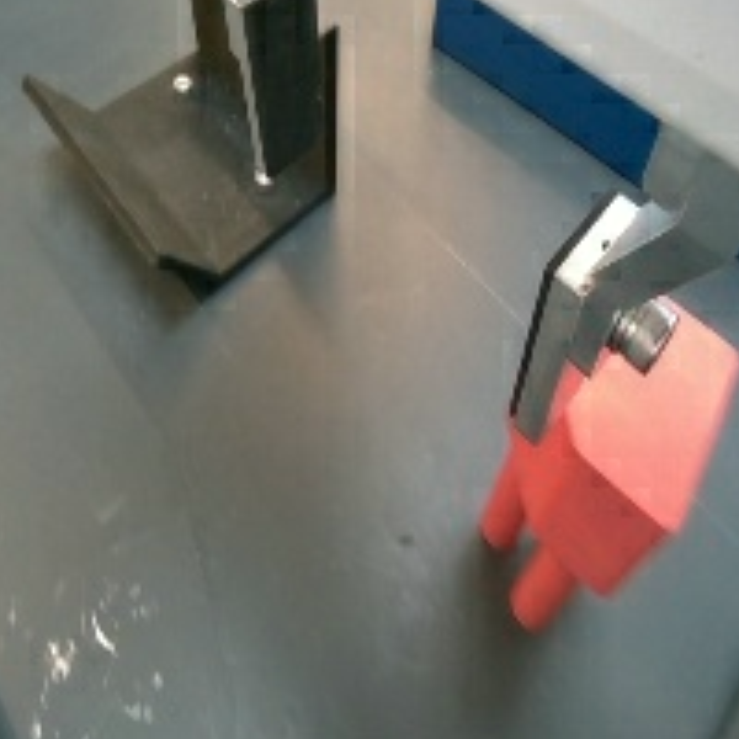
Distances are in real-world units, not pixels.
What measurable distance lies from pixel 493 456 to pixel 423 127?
0.542 feet

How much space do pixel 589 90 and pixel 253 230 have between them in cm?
20.0

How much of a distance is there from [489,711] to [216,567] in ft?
0.365

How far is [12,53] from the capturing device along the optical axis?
1.148 ft

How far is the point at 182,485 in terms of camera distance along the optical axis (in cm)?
23.9

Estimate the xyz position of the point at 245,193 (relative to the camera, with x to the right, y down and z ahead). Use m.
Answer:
(-0.065, -0.069, 0.302)

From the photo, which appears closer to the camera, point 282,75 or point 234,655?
point 282,75

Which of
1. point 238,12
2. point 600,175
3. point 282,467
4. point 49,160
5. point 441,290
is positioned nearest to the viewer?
point 238,12

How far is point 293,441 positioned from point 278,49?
140 mm

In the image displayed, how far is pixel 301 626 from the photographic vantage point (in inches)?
8.60

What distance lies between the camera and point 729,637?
0.226 metres

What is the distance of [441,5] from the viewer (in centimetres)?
36.0

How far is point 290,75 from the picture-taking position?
141 mm

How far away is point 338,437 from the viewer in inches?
9.96

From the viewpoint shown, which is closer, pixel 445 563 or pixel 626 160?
pixel 445 563

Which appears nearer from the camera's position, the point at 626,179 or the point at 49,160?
the point at 49,160

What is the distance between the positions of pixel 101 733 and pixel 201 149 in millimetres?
218

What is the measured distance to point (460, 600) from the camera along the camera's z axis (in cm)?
22.6

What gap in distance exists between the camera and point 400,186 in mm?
321

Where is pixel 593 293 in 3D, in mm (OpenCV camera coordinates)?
(45, -11, 115)

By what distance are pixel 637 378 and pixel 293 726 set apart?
0.476 ft

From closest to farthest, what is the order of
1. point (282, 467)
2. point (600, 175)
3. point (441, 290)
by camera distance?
point (282, 467)
point (441, 290)
point (600, 175)

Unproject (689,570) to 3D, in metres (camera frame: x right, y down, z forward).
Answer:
(0.133, 0.063, 0.237)
